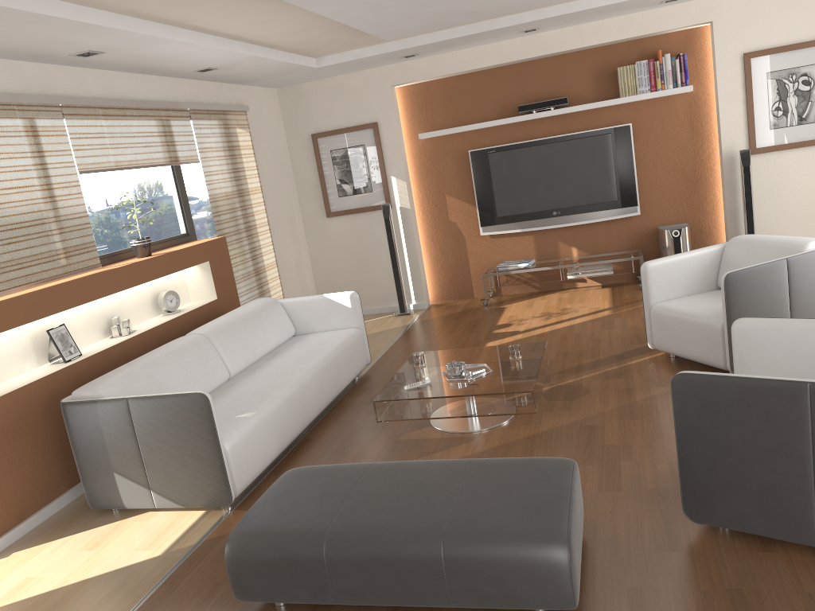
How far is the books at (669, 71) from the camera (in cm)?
653.1
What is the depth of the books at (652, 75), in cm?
657.9
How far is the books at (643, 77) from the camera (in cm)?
660.6
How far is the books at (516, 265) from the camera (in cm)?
718.1
